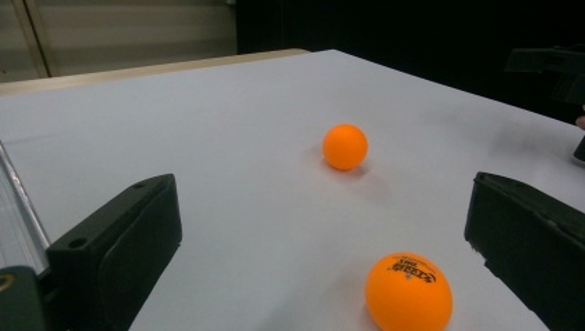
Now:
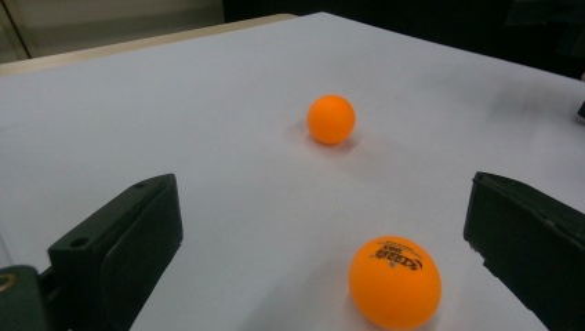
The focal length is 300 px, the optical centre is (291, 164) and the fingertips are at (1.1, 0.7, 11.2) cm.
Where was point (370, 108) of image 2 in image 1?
[379, 139]
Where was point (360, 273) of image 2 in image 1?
[378, 284]
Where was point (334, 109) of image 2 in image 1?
[349, 137]
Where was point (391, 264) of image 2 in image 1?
[407, 276]
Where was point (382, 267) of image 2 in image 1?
[399, 279]
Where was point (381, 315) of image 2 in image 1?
[397, 324]
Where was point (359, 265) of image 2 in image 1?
[376, 276]
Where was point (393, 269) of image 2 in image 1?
[410, 281]
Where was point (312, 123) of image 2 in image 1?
[327, 149]
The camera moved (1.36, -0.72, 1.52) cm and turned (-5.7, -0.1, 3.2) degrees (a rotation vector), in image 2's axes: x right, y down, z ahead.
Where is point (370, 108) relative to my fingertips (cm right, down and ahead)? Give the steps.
In image 1: (379, 139)
Lens distortion: small
With the camera's turn undone = (379, 139) rotated by (5.7, 0.1, -3.2) degrees = (378, 104)
Shift in x = 378 - 370 = 8 px, too small to triangulate
Estimated depth ~ 30.7 cm
Right of the camera = (x - centre x) * depth / focal length = (370 - 291) * 30.7 / 300 = 8.1 cm
Down from the camera = (y - centre y) * depth / focal length = (108 - 164) * 30.7 / 300 = -5.7 cm
From the fingertips = (right, down, depth) - fingertips = (8.1, -5.7, 30.7) - (1.1, 0.7, 11.2) = (7.0, -6.4, 19.5) cm
Would the fingertips close on that exact spot? no
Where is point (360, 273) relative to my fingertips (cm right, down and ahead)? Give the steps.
In image 1: (378, 284)
Lens distortion: small
With the camera's turn undone = (378, 284) rotated by (5.7, 0.1, -3.2) degrees = (381, 246)
Shift in y = 246 - 273 = -27 px
Pixels from centre = 246 - 164 = 82 px
Depth = (focal length * move down - pixels from centre * move ahead) / shift = (300 * (-0.72) - 82 * 1.52) / (-27) = (-216 - 124.64) / (-27) = -340.64 / (-27) = 12.6 cm
Right of the camera = (x - centre x) * depth / focal length = (360 - 291) * 12.6 / 300 = 2.9 cm
Down from the camera = (y - centre y) * depth / focal length = (273 - 164) * 12.6 / 300 = 4.6 cm
From the fingertips = (right, down, depth) - fingertips = (2.9, 4.6, 12.6) - (1.1, 0.7, 11.2) = (1.8, 3.9, 1.4) cm
Would the fingertips close on that exact spot? no
